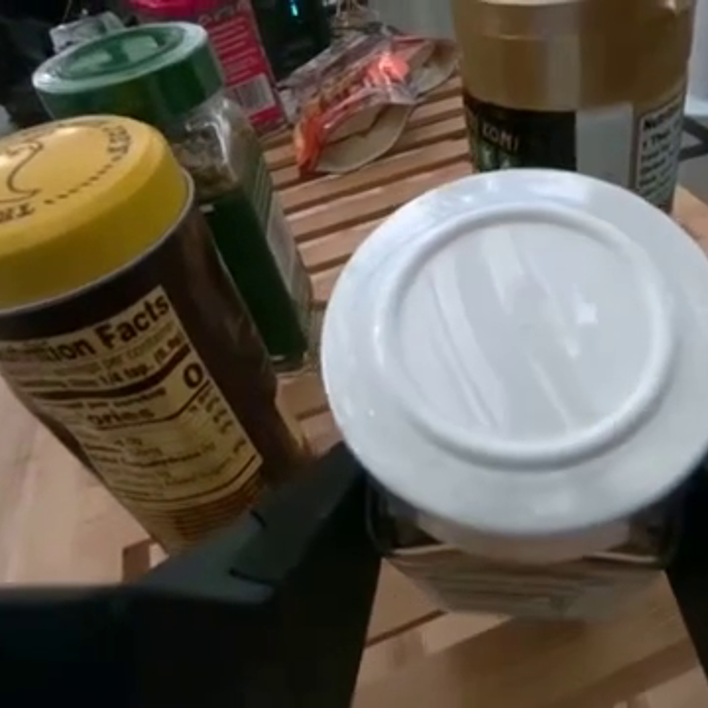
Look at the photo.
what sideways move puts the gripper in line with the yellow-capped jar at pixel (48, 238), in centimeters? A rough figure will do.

My estimate is 7 cm to the left.

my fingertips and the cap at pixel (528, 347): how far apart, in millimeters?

Distance is 38 mm.

